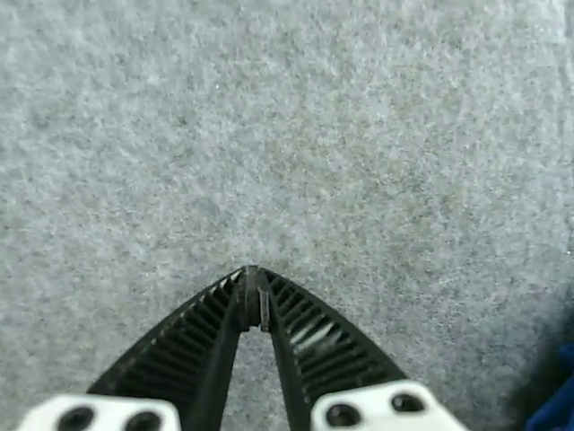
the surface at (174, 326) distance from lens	103mm
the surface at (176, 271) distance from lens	152mm
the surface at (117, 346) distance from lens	153mm
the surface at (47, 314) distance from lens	150mm
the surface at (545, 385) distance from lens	167mm
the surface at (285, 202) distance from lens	153mm
